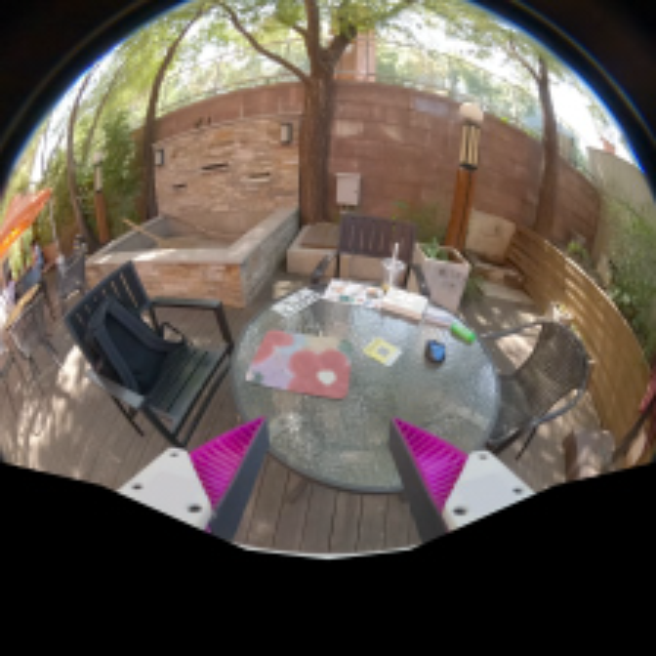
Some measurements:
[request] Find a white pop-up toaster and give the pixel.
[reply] Not in this picture.
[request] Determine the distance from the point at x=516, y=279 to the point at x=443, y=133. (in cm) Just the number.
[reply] 229
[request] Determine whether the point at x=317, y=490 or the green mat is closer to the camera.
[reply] Not in this picture.
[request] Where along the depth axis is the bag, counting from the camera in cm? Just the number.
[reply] 86
